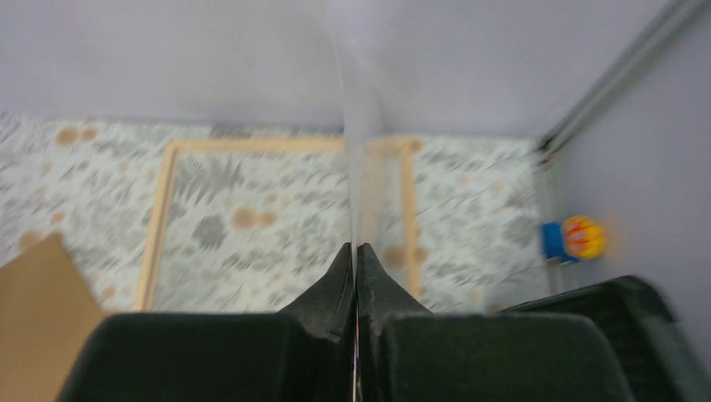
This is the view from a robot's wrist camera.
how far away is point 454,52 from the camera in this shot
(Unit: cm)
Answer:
49.2 centimetres from the camera.
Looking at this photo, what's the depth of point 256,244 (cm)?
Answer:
Estimated at 60.0 centimetres.
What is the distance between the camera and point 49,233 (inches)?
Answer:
Estimated at 23.9 inches.
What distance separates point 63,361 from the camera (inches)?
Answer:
Its depth is about 21.0 inches.
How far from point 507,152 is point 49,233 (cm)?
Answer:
Close to 81.1 centimetres.
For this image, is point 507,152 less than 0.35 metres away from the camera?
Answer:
no
